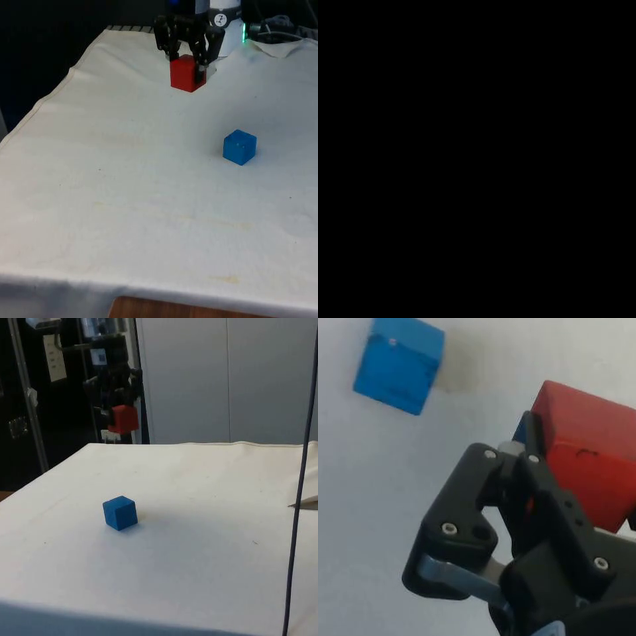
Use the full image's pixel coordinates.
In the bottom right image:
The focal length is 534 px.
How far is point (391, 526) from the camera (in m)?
0.536
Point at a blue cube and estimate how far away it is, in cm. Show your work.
Pixel: (399, 361)
Opposite edges: (366, 347), (435, 374)
Span in pixels = sqrt((435 - 366)^2 + (374 - 347)^2) = 74 px
Actual span: about 4.8 cm
Depth = focal length * actual span / span in pixels = 534 * 4.8 / 74 = 34.6 cm
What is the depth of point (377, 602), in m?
0.615
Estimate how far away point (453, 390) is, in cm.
43.8
